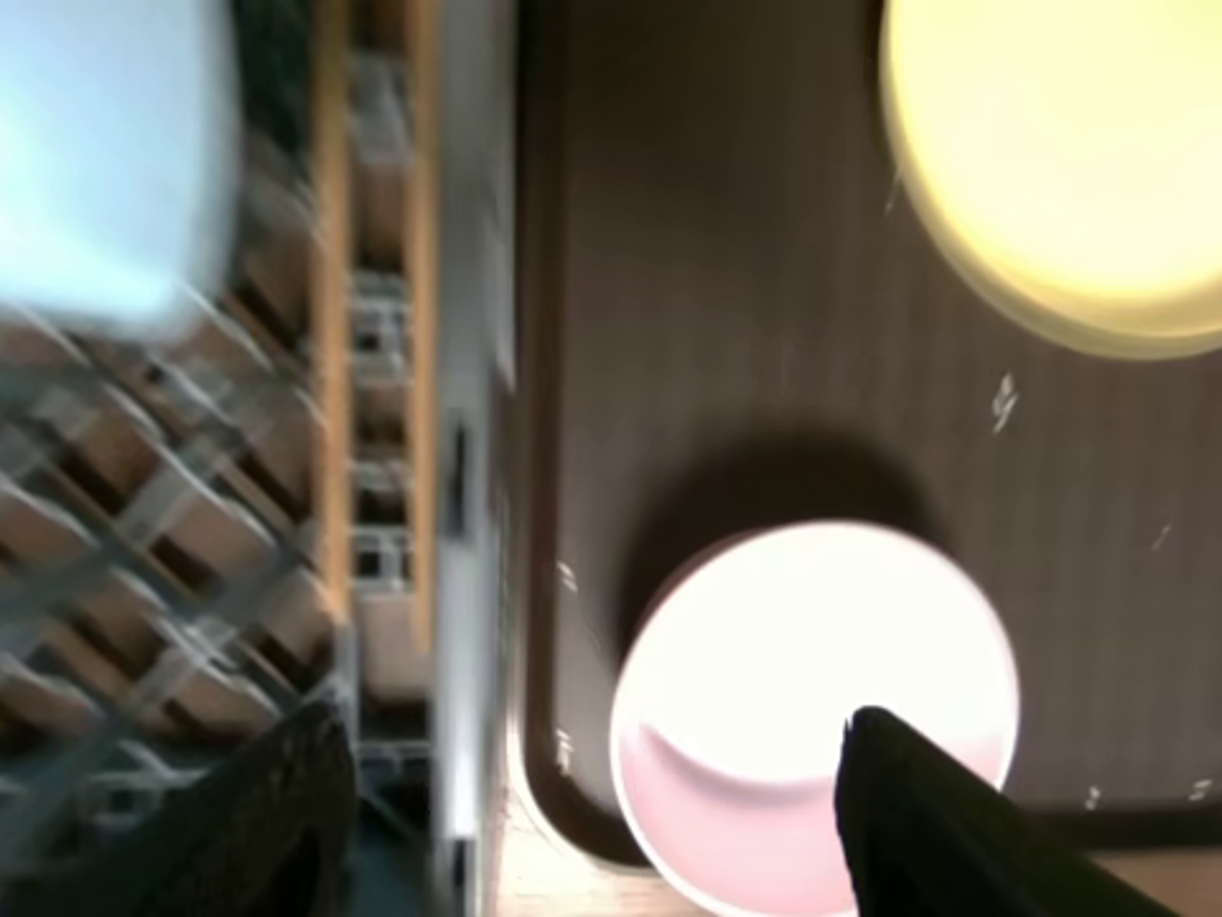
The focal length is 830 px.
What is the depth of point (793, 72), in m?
0.257
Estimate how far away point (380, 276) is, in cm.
24.7
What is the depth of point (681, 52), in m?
0.252
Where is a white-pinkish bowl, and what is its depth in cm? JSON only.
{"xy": [823, 620], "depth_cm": 27.3}
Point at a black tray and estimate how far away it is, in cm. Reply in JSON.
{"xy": [772, 368], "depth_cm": 26.7}
